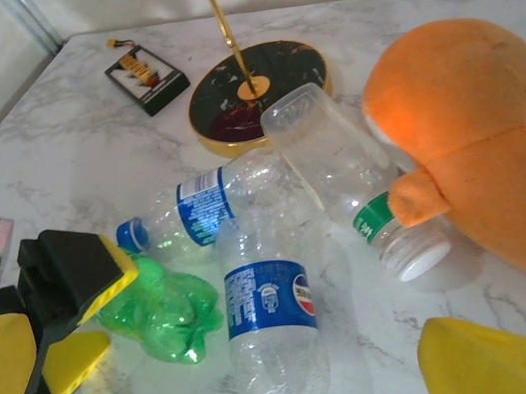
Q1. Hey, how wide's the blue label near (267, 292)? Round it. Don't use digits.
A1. five centimetres

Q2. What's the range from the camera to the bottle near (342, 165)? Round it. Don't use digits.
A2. twenty-eight centimetres

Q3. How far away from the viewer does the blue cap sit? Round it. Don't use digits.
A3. thirty-three centimetres

